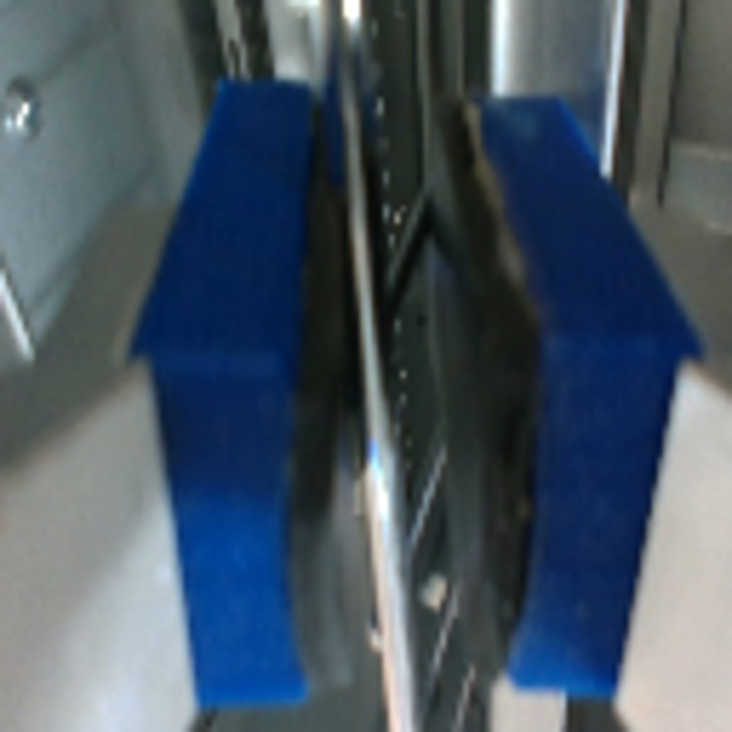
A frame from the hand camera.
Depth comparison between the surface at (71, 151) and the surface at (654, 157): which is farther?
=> The surface at (654, 157)
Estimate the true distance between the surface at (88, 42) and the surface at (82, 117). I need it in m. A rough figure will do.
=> 0.01 m
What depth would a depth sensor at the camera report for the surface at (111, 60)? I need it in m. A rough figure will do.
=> 0.14 m
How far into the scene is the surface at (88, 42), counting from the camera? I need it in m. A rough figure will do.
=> 0.13 m
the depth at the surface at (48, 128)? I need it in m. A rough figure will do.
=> 0.13 m
